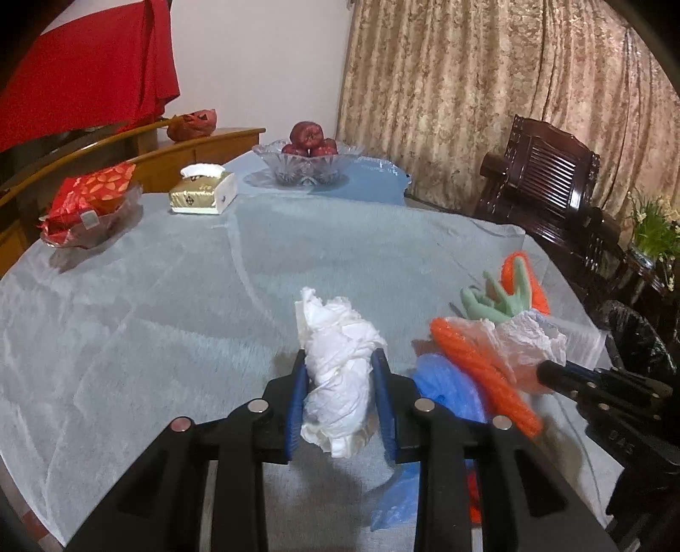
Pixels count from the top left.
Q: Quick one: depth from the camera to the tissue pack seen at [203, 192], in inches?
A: 15.4 in
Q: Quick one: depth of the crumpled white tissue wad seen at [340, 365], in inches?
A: 4.1 in
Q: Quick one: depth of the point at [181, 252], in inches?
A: 12.5 in
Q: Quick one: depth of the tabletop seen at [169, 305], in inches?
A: 9.4 in
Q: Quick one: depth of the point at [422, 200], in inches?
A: 82.3 in
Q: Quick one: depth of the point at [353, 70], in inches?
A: 69.0 in
